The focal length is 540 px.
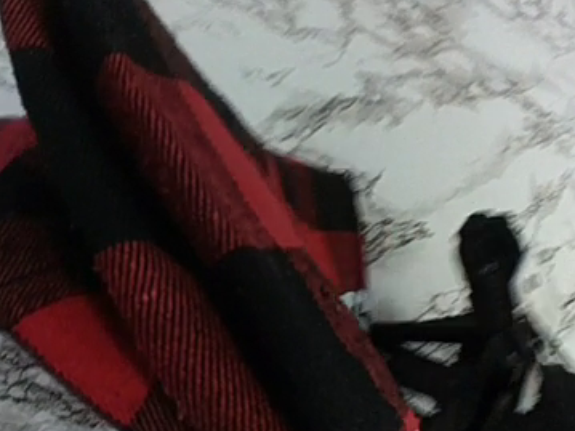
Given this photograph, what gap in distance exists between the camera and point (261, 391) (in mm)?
80

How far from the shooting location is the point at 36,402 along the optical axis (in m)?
0.241

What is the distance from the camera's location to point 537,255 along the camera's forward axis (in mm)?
419

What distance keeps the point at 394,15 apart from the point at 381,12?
0.041ft

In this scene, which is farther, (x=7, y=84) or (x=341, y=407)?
(x=7, y=84)

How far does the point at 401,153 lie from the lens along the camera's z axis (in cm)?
37.0

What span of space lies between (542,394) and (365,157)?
188 mm

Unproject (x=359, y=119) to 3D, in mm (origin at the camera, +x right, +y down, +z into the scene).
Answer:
(48, -65, 359)

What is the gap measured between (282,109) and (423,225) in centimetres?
12.6

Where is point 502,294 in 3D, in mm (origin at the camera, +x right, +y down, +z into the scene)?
(95, 35, 226)

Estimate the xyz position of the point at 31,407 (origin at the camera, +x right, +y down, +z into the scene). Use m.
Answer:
(-0.131, 0.094, 0.240)

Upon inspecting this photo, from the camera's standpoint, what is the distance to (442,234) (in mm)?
374

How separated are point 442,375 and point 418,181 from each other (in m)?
0.156

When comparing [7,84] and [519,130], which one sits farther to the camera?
[519,130]

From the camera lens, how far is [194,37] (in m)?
0.315

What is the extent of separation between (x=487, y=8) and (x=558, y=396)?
1.171 feet

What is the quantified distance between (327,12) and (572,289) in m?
0.318

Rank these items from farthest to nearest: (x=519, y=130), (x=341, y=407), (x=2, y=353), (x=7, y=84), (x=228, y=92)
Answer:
1. (x=519, y=130)
2. (x=228, y=92)
3. (x=7, y=84)
4. (x=2, y=353)
5. (x=341, y=407)

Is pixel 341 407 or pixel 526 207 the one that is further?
pixel 526 207

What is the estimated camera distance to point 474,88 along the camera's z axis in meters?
0.418

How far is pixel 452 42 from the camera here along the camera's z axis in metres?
0.417

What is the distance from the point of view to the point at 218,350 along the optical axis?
3.18 inches

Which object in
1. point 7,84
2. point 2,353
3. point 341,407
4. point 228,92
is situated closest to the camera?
point 341,407
